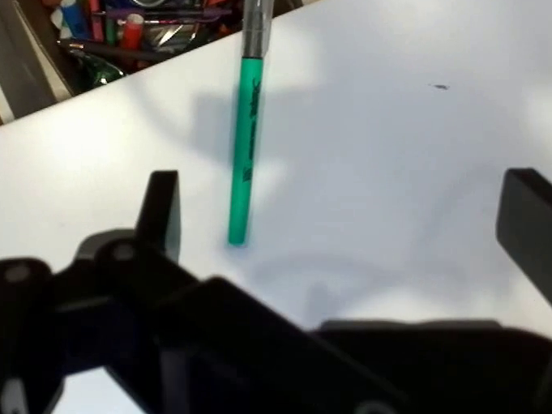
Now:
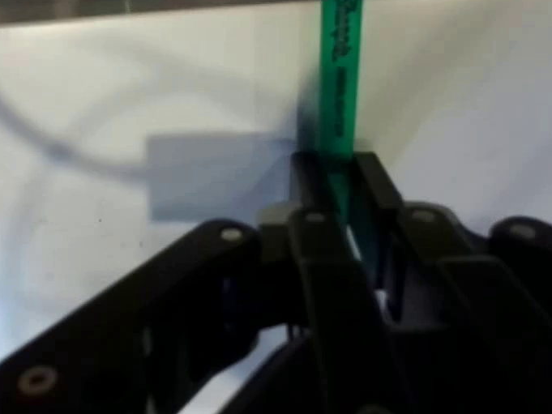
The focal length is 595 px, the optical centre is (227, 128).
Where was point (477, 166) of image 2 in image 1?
[301, 121]
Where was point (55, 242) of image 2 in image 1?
[74, 237]
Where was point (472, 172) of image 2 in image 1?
[300, 126]
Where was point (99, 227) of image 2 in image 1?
[96, 220]
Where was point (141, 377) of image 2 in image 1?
on the gripper
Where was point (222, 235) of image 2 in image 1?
on the gripper
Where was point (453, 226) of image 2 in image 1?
on the gripper
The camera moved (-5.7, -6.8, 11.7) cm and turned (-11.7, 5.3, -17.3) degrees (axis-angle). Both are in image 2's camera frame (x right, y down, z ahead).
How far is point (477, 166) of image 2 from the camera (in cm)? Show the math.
Match in image 1: (301, 121)
Lens distortion: small
With the camera's turn undone = (301, 121) rotated by (11.7, -5.3, 17.3) degrees = (264, 14)
Parallax in x = 264 - 477 = -213 px
Pixels from centre = 264 - 227 = 37 px
Depth = (focal length × move right - pixels from centre × move ahead) / parallax = (595 × (-5.7) - 37 × 11.7) / (-213) = (-3391.5 - 432.9) / (-213) = -3824.4 / (-213) = 18.0 cm
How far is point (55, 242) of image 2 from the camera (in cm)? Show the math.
Match in image 1: (74, 237)
Lens distortion: small
With the camera's turn undone = (74, 237) rotated by (11.7, -5.3, 17.3) degrees = (8, 58)
Parallax in y = 58 - 242 = -184 px
Pixels from centre = 58 - 128 = -70 px
Depth = (focal length × move down - pixels from centre × move ahead) / parallax = (595 × (-6.8) - (-70) × 11.7) / (-184) = (-4046 - (-819)) / (-184) = -3227 / (-184) = 17.5 cm
